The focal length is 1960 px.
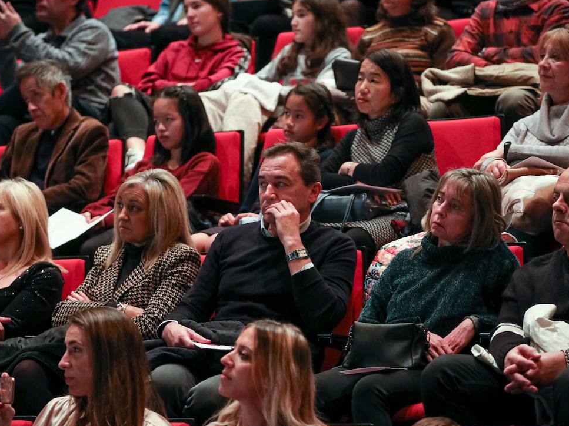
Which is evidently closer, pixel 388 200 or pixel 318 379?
pixel 318 379

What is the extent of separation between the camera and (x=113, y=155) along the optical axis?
9.23m

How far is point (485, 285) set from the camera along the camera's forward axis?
560 centimetres

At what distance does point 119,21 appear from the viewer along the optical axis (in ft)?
40.7

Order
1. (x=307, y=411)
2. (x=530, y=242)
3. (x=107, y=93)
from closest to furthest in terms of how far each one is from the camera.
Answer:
(x=307, y=411), (x=530, y=242), (x=107, y=93)

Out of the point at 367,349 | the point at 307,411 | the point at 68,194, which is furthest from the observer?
the point at 68,194

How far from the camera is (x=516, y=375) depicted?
193 inches

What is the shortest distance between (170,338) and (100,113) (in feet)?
15.2

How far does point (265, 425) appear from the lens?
4546mm

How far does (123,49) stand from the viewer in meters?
12.0

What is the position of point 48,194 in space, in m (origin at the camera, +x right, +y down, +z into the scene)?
(-1.04, -0.08, 8.63)

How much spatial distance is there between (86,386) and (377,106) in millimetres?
2929

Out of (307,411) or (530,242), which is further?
(530,242)

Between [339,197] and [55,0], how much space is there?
3.90 metres

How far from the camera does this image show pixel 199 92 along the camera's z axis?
9959 millimetres

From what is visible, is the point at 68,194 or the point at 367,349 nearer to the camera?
the point at 367,349

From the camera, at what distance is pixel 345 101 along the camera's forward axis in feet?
29.4

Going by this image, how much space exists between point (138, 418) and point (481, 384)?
885 mm

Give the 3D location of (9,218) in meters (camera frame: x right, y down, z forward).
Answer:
(-0.99, 0.02, 7.07)

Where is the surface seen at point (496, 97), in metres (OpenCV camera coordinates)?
(0.92, -0.50, 8.48)

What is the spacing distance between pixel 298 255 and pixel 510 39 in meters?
3.43

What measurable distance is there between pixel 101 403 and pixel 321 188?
2.35 m

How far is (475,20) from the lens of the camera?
915 cm
